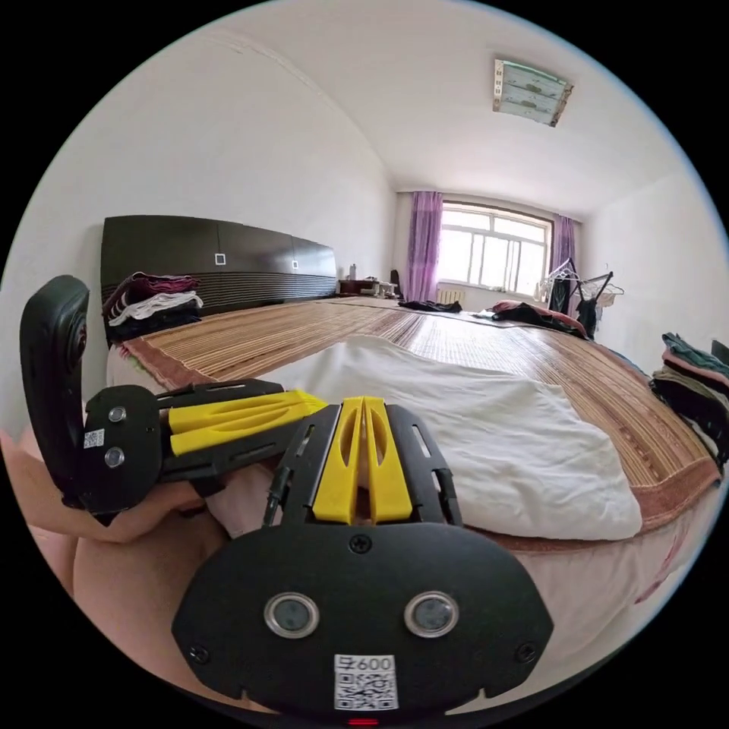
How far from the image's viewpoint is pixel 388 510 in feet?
0.197

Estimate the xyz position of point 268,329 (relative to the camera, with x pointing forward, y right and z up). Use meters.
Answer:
(0.702, -0.344, 0.164)

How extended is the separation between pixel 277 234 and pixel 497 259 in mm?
4334

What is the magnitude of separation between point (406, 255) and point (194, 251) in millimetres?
4294

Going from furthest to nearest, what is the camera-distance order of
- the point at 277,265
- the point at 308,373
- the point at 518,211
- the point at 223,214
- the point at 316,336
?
the point at 518,211, the point at 277,265, the point at 223,214, the point at 316,336, the point at 308,373

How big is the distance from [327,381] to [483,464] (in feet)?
0.729

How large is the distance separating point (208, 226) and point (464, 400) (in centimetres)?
183.2

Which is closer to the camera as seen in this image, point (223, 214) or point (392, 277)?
point (223, 214)

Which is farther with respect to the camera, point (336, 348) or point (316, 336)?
point (316, 336)

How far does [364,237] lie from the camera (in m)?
3.199

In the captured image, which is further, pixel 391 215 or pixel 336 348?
pixel 391 215

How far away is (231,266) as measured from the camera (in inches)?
51.52

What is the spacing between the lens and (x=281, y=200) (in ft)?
5.311

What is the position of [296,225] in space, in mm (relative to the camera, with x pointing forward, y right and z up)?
(1921, -751, 1619)

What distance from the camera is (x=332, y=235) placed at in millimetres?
2484

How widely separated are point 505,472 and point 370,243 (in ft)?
13.477

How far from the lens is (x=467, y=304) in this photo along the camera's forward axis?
4267 mm

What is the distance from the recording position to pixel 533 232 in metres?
3.096

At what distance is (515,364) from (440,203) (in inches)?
190.27

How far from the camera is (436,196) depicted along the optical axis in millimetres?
3474

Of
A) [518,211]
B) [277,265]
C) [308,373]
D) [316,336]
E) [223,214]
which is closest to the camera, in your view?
[308,373]

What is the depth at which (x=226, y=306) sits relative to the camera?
1.327 m

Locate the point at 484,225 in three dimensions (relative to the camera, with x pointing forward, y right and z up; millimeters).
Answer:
(3514, 2537, 3227)
